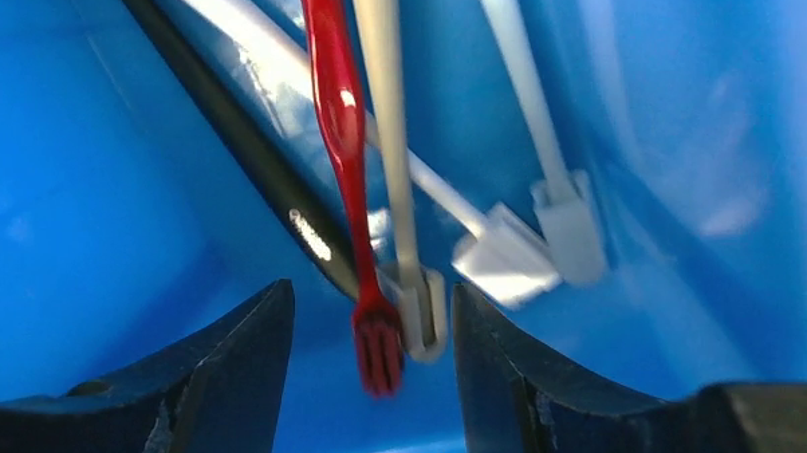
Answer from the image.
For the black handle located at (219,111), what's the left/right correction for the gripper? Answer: It comes to 4.6 centimetres to the left.
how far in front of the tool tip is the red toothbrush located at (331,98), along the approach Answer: The red toothbrush located at (331,98) is 3.4 centimetres ahead.
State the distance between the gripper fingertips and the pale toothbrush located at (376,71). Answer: roughly 6.0 centimetres
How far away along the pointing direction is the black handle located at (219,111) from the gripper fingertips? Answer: Looks like 4.8 centimetres.
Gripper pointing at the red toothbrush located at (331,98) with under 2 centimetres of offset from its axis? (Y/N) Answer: N
